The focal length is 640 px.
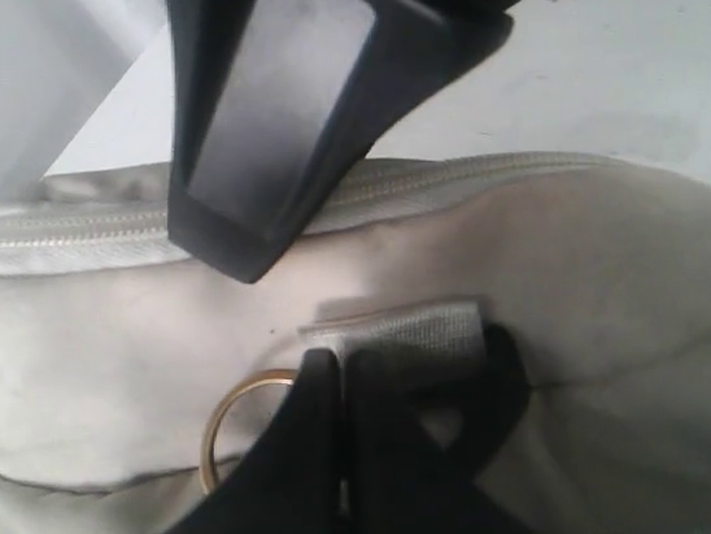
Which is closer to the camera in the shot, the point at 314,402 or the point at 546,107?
the point at 314,402

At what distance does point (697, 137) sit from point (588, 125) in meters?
0.047

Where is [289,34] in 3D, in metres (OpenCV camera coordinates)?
(-0.009, -0.031, 0.084)

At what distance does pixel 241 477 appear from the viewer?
7.8cm

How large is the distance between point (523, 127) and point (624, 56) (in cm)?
6.4

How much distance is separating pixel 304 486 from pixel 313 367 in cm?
3.3

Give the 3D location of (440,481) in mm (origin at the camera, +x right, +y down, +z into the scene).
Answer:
(10, 25, 77)

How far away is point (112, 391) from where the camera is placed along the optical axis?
143mm

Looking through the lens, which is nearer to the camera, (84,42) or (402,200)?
(402,200)

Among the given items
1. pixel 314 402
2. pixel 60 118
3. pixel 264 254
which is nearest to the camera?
pixel 314 402

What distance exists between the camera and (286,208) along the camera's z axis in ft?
0.348

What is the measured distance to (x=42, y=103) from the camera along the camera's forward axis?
0.534 metres

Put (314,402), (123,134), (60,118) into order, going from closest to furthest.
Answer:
1. (314,402)
2. (123,134)
3. (60,118)

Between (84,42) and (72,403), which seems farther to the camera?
(84,42)

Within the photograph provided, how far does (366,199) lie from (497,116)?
8.87 inches

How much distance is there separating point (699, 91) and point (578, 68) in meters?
0.061

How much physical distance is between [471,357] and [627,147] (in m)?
0.205

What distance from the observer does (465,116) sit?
0.343 meters

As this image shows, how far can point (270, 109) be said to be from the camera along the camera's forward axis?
93 millimetres

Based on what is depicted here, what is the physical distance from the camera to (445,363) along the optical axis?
129mm

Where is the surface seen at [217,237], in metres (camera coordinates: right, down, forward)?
(-0.026, -0.006, 0.117)

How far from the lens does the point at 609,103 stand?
0.313 metres

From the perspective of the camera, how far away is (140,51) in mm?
622
